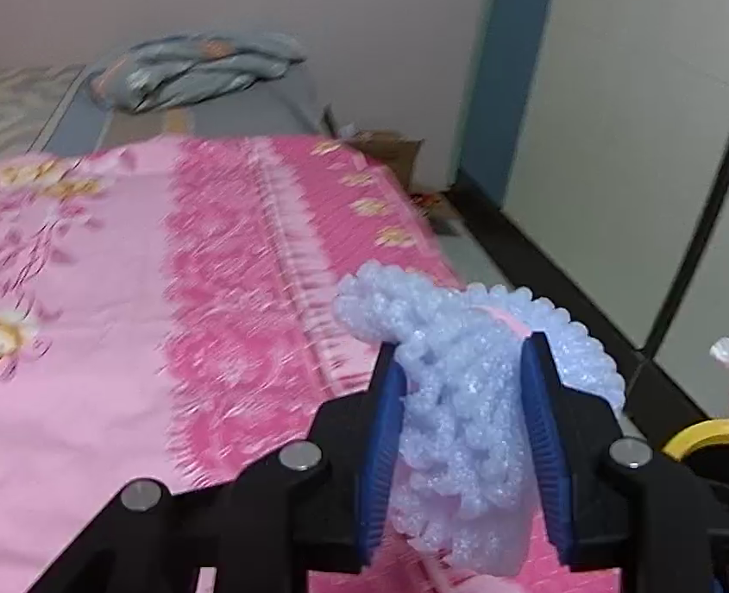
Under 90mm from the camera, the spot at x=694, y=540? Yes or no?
yes
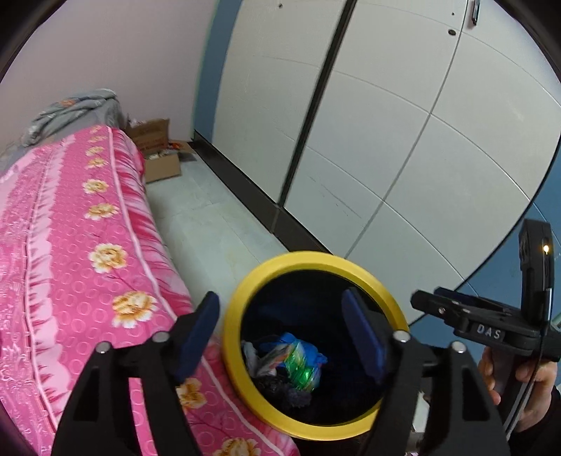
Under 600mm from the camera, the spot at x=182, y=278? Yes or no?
no
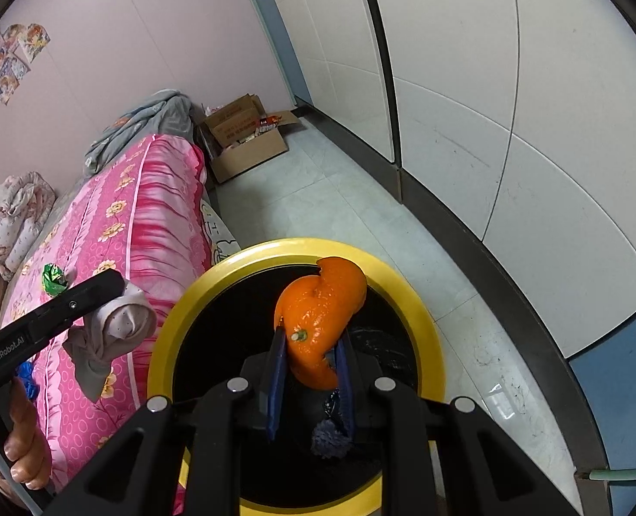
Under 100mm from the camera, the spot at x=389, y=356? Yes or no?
no
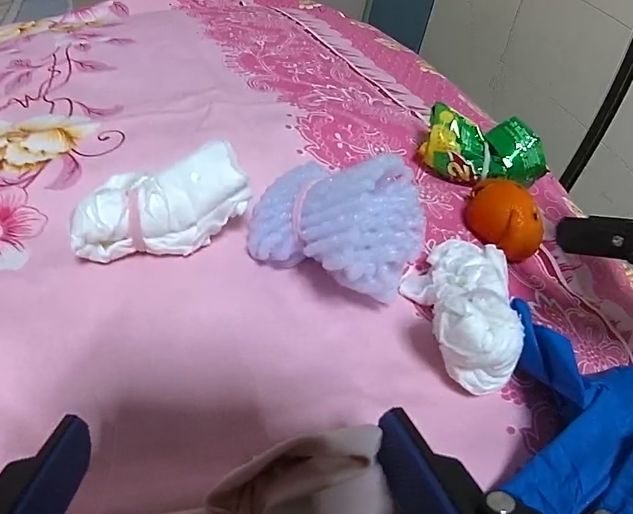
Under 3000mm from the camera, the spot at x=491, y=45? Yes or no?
yes
